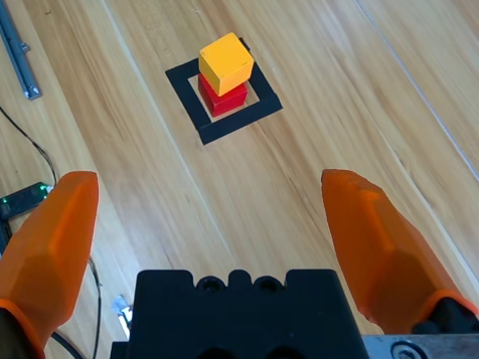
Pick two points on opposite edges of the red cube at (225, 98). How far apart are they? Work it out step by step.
Physical size ≈ 4.9 cm
Opposite edges: (200, 93), (242, 103)
Size in pixels = √((242 - 200)² + (103 - 93)²) = 43 px
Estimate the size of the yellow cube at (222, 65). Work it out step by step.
Physical size ≈ 5.0 cm
Opposite edges: (204, 77), (247, 50)
Size in pixels = √((247 - 204)² + (77 - 50)²) = 51 px
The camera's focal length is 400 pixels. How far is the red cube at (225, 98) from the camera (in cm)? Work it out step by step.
Depth = focal length × physical size / size in pixels = 400 × 4.9 / 43 = 45.6 cm
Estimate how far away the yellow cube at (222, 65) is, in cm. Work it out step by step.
Depth = focal length × physical size / size in pixels = 400 × 5.0 / 51 = 39.2 cm
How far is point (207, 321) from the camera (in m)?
0.072
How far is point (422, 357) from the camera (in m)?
0.074
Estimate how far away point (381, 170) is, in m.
0.440
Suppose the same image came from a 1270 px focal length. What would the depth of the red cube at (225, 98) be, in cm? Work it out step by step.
Depth = focal length × physical size / size in pixels = 1270 × 4.9 / 43 = 144.7 cm
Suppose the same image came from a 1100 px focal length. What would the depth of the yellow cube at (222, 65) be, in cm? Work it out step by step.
Depth = focal length × physical size / size in pixels = 1100 × 5.0 / 51 = 107.8 cm
